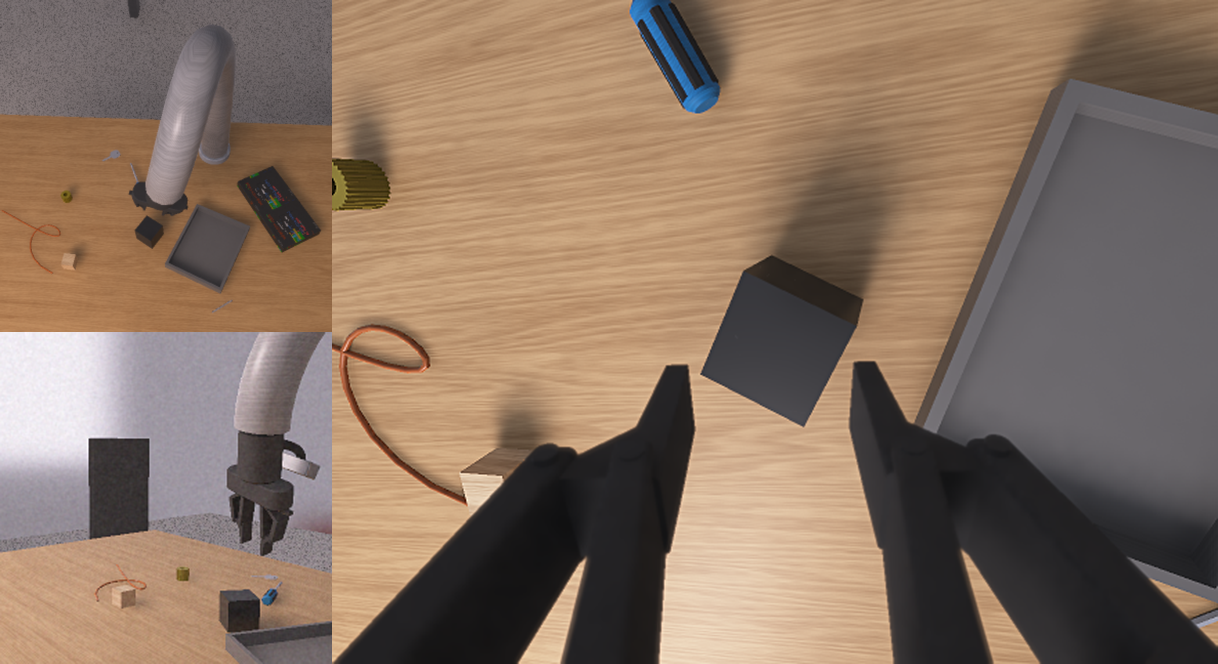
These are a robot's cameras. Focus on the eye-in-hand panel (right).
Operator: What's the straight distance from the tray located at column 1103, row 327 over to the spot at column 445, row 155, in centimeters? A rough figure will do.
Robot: 34 cm
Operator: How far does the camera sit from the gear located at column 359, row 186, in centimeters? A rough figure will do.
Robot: 27 cm
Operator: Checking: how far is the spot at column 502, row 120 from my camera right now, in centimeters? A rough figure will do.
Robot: 26 cm
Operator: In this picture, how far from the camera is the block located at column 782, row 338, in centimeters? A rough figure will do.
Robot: 20 cm
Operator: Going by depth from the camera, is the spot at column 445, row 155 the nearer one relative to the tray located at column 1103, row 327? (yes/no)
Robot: no
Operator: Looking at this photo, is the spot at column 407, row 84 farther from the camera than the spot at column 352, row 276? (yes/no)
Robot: no
